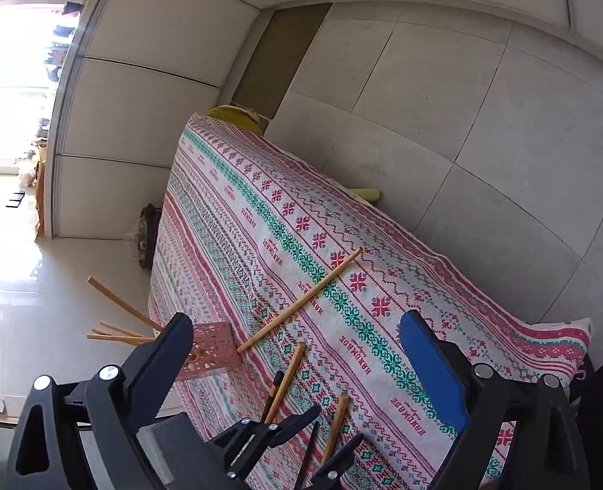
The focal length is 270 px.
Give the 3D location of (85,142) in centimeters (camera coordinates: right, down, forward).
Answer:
(-85.6, -40.4, 77.5)

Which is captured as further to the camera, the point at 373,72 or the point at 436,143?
the point at 373,72

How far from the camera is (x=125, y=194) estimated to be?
1017mm

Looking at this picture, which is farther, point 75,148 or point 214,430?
point 75,148

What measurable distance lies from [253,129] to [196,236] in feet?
1.136

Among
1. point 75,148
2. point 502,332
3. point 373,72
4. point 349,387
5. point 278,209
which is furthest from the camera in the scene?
point 75,148

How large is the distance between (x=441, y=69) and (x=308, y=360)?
1.930 ft

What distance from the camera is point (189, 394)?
52.2 centimetres

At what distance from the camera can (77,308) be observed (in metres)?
0.720

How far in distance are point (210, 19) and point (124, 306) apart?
108.2 cm

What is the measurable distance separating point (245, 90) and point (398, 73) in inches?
28.38

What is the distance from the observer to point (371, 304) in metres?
0.202

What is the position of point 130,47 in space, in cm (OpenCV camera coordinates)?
(-63.2, -73.1, 65.6)

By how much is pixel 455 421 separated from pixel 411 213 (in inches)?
19.17

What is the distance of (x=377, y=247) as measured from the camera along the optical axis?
23.3 centimetres

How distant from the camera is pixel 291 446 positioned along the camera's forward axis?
0.268m

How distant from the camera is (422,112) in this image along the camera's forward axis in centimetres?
47.6

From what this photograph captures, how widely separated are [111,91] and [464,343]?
1.198 m

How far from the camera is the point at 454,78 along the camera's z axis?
41.2cm

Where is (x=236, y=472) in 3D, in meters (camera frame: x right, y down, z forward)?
(-0.057, 0.204, 0.176)

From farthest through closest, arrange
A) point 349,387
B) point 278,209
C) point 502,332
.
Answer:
point 278,209, point 349,387, point 502,332

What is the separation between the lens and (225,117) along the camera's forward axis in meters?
0.623

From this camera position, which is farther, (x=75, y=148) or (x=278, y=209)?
(x=75, y=148)
